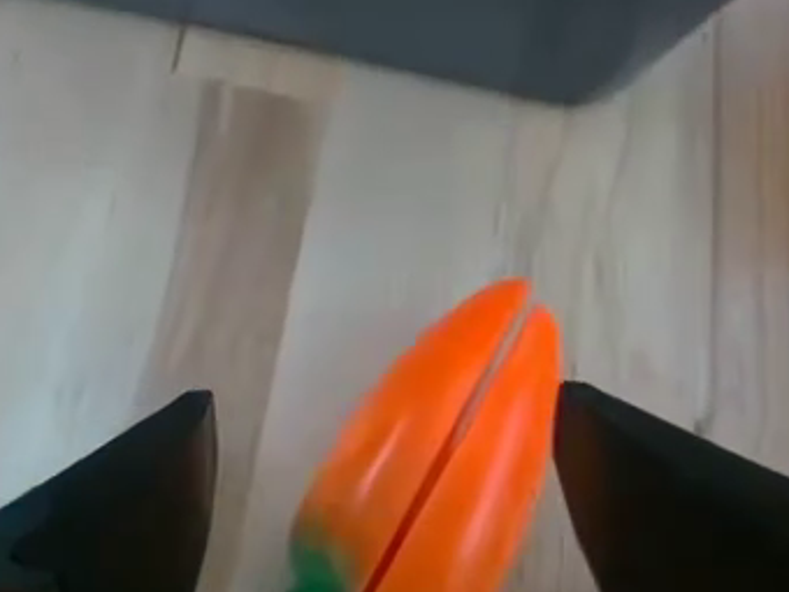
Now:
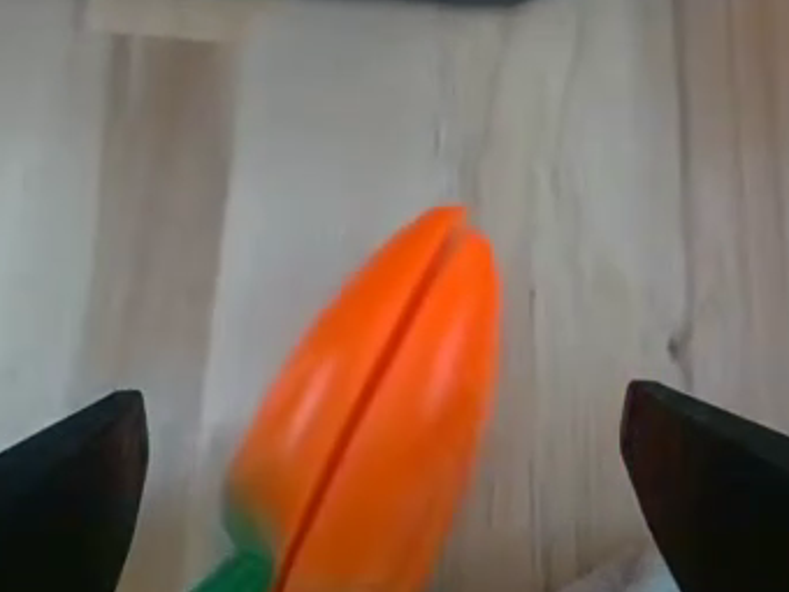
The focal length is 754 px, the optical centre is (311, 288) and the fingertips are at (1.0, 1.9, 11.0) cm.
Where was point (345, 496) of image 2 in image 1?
[421, 540]
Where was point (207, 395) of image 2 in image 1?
[265, 435]
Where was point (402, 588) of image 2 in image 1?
out of view
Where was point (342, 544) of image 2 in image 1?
[415, 586]
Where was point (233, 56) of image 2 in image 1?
[317, 116]
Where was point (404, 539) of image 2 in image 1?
[471, 587]
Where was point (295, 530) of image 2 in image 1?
[375, 568]
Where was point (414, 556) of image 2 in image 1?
out of view
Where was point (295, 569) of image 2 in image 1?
out of view
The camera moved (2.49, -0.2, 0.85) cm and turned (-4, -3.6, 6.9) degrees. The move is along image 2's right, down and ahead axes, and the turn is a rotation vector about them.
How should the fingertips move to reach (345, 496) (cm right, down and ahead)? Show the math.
In image 1: (421, 540)
Lens distortion: small
With the camera's turn undone = (421, 540) rotated by (4, 3.6, -6.9) degrees = (493, 468)
Shift in x = 493 − 345 = 148 px
Pixels from centre = 493 − 311 = 182 px
Depth = (focal length × move right − pixels from centre × move ahead) ÷ shift = (754 × 2.49 − 182 × 0.85) ÷ 148 = (1877.46 − 154.7) ÷ 148 = 1722.76 ÷ 148 = 11.6 cm
Right of the camera = (x − centre x) × depth ÷ focal length = (345 − 311) × 11.6 ÷ 754 = 0.5 cm
Down from the camera = (y − centre y) × depth ÷ focal length = (496 − 288) × 11.6 ÷ 754 = 3.2 cm
From the fingertips = (right, down, depth) − fingertips = (0.5, 3.2, 11.6) − (1.0, 1.9, 11.0) = (-0.5, 1.3, 0.6) cm
Is that point where the fingertips would close? maybe
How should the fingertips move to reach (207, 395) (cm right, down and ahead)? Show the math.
In image 1: (265, 435)
Lens distortion: small
With the camera's turn undone = (265, 435) rotated by (4, 3.6, -6.9) degrees = (327, 383)
Shift in x = 327 − 207 = 120 px
Pixels from centre = 327 − 311 = 16 px
Depth = (focal length × move right − pixels from centre × move ahead) ÷ shift = (754 × 2.49 − 16 × 0.85) ÷ 120 = (1877.46 − 13.6) ÷ 120 = 1863.86 ÷ 120 = 15.5 cm
Right of the camera = (x − centre x) × depth ÷ focal length = (207 − 311) × 15.5 ÷ 754 = -2.1 cm
Down from the camera = (y − centre y) × depth ÷ focal length = (395 − 288) × 15.5 ÷ 754 = 2.2 cm
From the fingertips = (right, down, depth) − fingertips = (-2.1, 2.2, 15.5) − (1.0, 1.9, 11.0) = (-3.1, 0.3, 4.5) cm
Is that point where the fingertips would close? no
